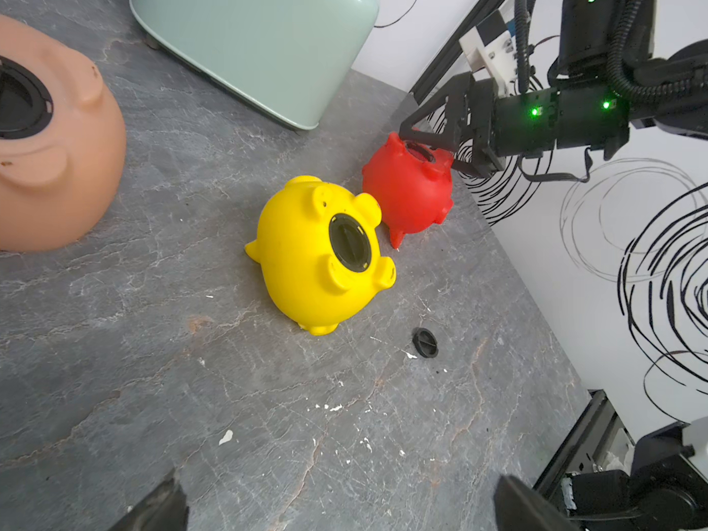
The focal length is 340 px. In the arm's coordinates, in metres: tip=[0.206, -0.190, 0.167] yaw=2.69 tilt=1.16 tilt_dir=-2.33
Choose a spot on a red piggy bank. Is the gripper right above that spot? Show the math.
Red piggy bank: at (407, 180)
Spot straight below the gripper: (185, 519)
Error right in the image: about 0.156 m
Error up in the image: about 0.319 m
Image right, in the arm's axes = (cos(yaw), sin(yaw)) = (cos(2.69), sin(2.69)) = (-0.900, 0.436)
Image up, in the arm's axes = (-sin(yaw), cos(yaw)) = (-0.436, -0.900)
Move = error right * image right + error up * image up = 0.156 * (-0.900, 0.436) + 0.319 * (-0.436, -0.900) = (-0.279, -0.219) m
New position = tip + move = (0.206, -0.190) + (-0.279, -0.219) = (-0.073, -0.409) m
Length of the move = sqrt((-0.279)^2 + (-0.219)^2) = 0.355 m
Lined up (within 0.02 m)? 0.355 >= 0.02, so no
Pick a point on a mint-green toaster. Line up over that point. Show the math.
Mint-green toaster: at (275, 43)
Spot straight below the gripper: (185, 519)
Error right in the image: about -0.025 m, after correcting for the viewing angle (in raw pixels, the point is right of the landing spot)
Error up in the image: about 0.393 m
Image right, in the arm's axes = (cos(yaw), sin(yaw)) = (cos(2.69), sin(2.69)) = (-0.900, 0.436)
Image up, in the arm's axes = (-sin(yaw), cos(yaw)) = (-0.436, -0.900)
Move = error right * image right + error up * image up = -0.025 * (-0.900, 0.436) + 0.393 * (-0.436, -0.900) = (-0.149, -0.365) m
New position = tip + move = (0.206, -0.190) + (-0.149, -0.365) = (0.057, -0.555) m
Length of the move = sqrt((-0.149)^2 + (-0.365)^2) = 0.394 m
Already lined up (within 0.02 m)? 0.394 >= 0.02, so no
